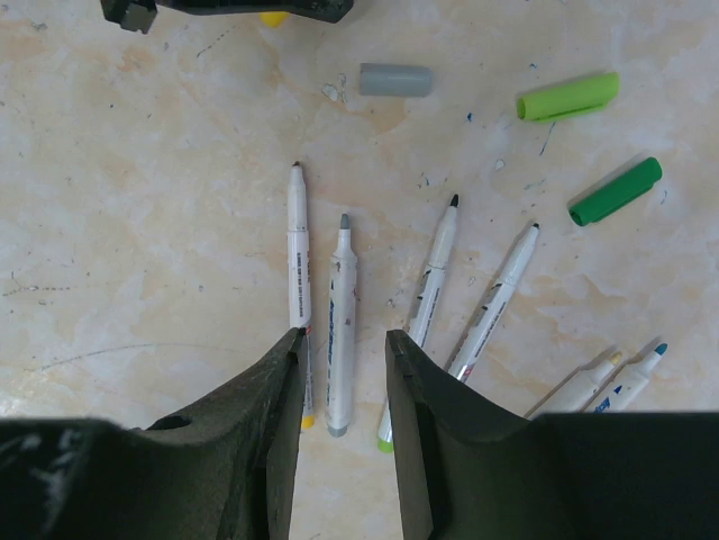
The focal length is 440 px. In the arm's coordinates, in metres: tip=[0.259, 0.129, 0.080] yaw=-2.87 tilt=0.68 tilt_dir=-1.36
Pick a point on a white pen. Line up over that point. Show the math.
White pen: pixel (343, 263)
Where the gripper would land: (344, 292)
Offset right in the image ≈ -0.001 m
Offset up in the image ≈ 0.014 m
Image right, in the arm's axes = (cos(yaw), sin(yaw)) = (cos(-2.87), sin(-2.87)) = (-0.963, -0.268)
Image up, in the arm's axes = (-sin(yaw), cos(yaw)) = (0.268, -0.963)
Move = offset right × image right + offset up × image up = -0.001 × (-0.963, -0.268) + 0.014 × (0.268, -0.963) = (0.005, -0.013) m
Target = tip + move = (0.259, 0.129) + (0.005, -0.013) = (0.264, 0.116) m
Distance to move = √(0.005² + (-0.013)²) = 0.014 m
Lined up to begin with (within 0.02 m)? 0.014 < 0.02, so yes
